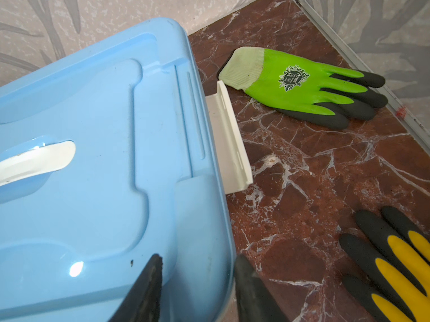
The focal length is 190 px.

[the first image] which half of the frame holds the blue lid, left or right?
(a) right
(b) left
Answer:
(b)
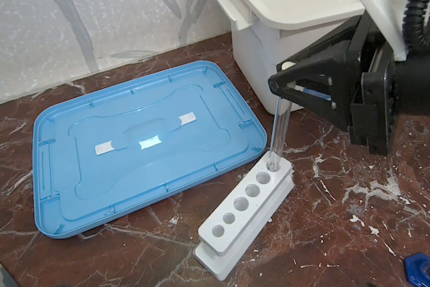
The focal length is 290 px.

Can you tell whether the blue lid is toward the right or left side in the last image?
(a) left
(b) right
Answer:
(a)
